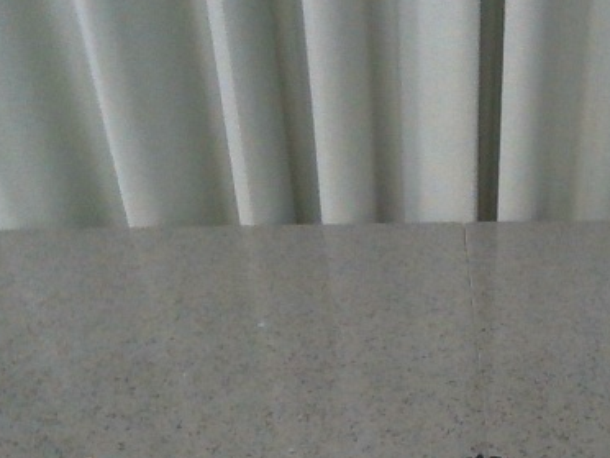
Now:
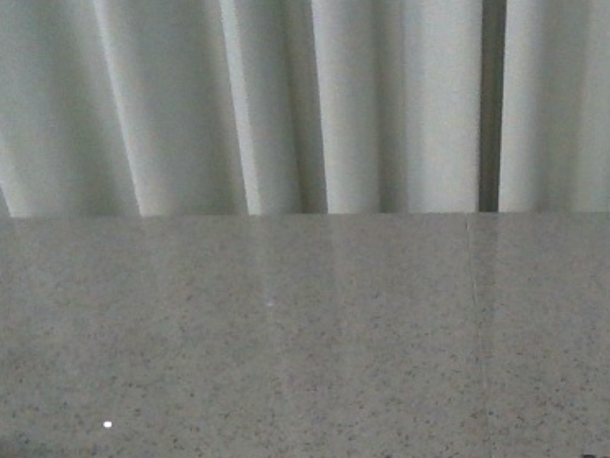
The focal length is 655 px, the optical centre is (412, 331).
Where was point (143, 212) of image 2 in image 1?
[131, 223]
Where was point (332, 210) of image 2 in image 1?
[326, 221]
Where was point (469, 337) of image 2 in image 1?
[468, 360]
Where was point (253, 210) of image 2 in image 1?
[245, 221]
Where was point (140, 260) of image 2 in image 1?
[127, 275]
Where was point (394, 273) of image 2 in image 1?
[390, 289]
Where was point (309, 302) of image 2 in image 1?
[301, 322]
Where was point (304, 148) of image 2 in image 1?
[296, 155]
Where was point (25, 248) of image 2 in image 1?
[8, 263]
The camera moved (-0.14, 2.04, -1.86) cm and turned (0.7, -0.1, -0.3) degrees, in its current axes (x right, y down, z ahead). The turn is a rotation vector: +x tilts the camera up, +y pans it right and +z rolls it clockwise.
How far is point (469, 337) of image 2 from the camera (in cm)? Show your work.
In image 1: (468, 360)
Lens distortion: small
With the camera's turn undone = (468, 360) rotated by (-0.7, 0.1, 0.3) degrees = (469, 368)
Disparity in y = 368 − 337 = 31 px
Pixels from centre = 368 − 331 = 37 px
Depth = (focal length × move down − pixels from centre × move ahead) / disparity = (655 × 2.04 − 37 × (-1.86)) / 31 = (1336.2 − (-68.82)) / 31 = 1405.02 / 31 = 45.3 cm
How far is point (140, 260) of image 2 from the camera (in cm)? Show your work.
In image 1: (127, 275)
Lens distortion: small
With the camera's turn undone = (127, 275) rotated by (-0.7, 0.1, 0.3) degrees = (129, 282)
Disparity in y = 282 − 260 = 22 px
Pixels from centre = 282 − 331 = -49 px
Depth = (focal length × move down − pixels from centre × move ahead) / disparity = (655 × 2.04 − (-49) × (-1.86)) / 22 = (1336.2 − 91.14) / 22 = 1245.06 / 22 = 56.6 cm
